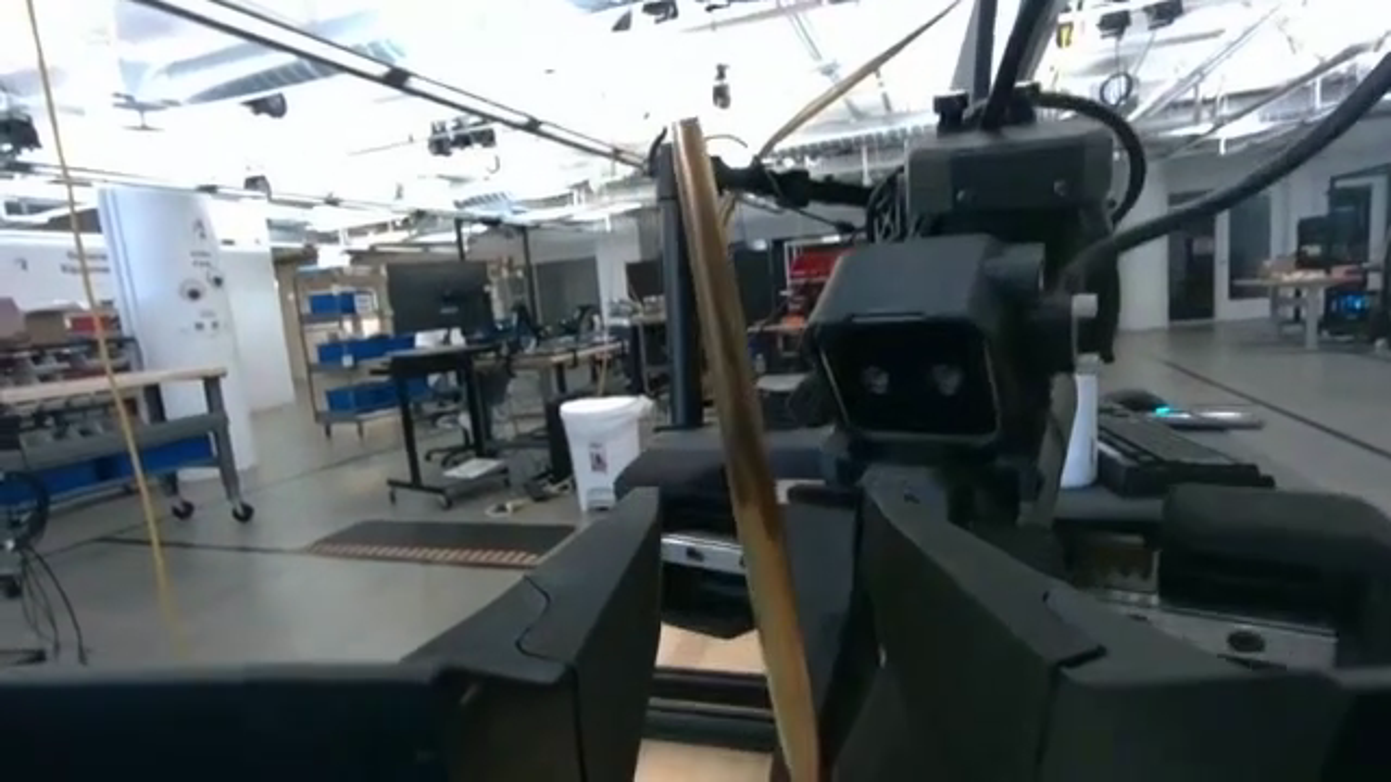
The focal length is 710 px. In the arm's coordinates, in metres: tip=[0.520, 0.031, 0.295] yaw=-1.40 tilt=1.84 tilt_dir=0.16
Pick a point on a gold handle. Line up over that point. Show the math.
Gold handle: pixel (798, 713)
Where the gripper would land: (767, 521)
Error right in the picture: about 0.005 m
Error up in the picture: about 0.010 m, after correcting for the viewing angle (in raw pixels, the point is below the landing spot)
Picture right, in the arm's axes = (cos(yaw), sin(yaw)) = (cos(-1.40), sin(-1.40)) = (0.170, -0.985)
Picture up, in the arm's axes = (-sin(yaw), cos(yaw)) = (0.985, 0.170)
Move = error right * picture right + error up * picture up = 0.005 * (0.170, -0.985) + 0.010 * (0.985, 0.170) = (0.011, -0.003) m
Goal = tip + move = (0.520, 0.031) + (0.011, -0.003) = (0.531, 0.028) m
Length of the move = sqrt(0.011^2 + (-0.003)^2) = 0.011 m
Lined up already (within 0.02 m)? 0.011 < 0.02, so yes
